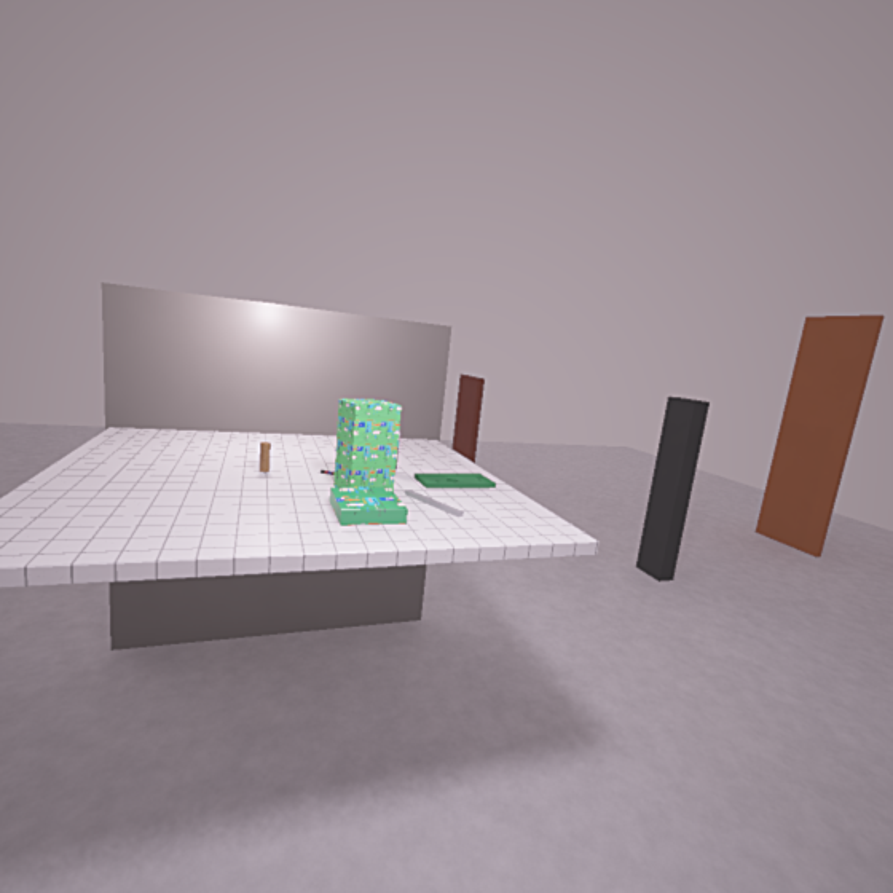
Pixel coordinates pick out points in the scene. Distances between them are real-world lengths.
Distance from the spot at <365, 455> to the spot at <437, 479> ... 0.238 meters
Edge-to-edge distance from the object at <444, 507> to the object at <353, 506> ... 0.063 meters
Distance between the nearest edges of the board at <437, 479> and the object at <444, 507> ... 0.066 meters
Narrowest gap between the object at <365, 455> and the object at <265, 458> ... 0.183 meters
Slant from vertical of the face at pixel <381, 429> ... 0 degrees
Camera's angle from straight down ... 79 degrees
